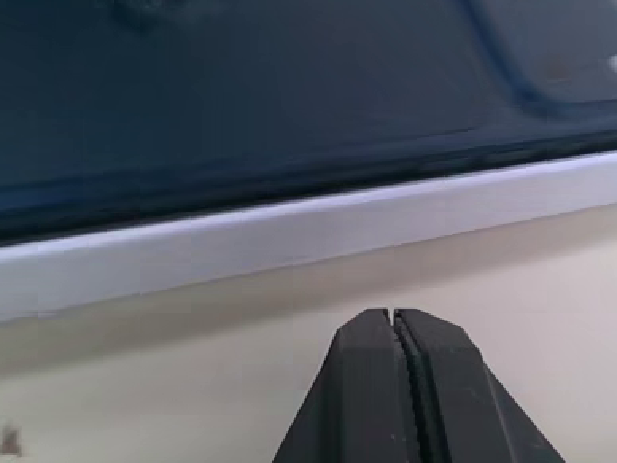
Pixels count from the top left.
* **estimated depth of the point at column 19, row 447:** 93 mm
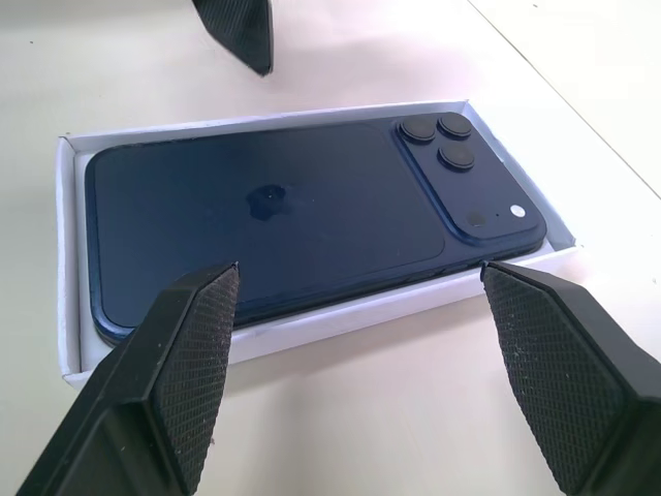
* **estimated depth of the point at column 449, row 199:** 162 mm
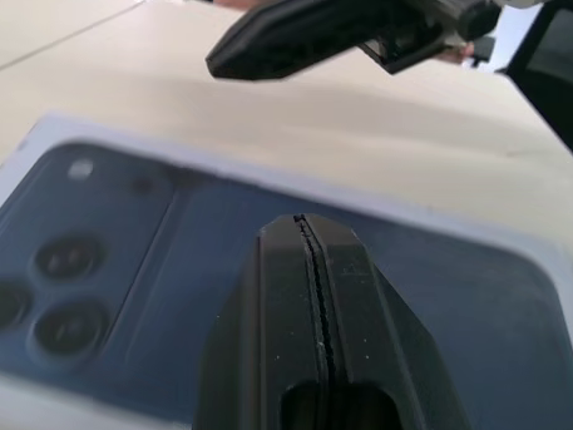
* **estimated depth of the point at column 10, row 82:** 277 mm
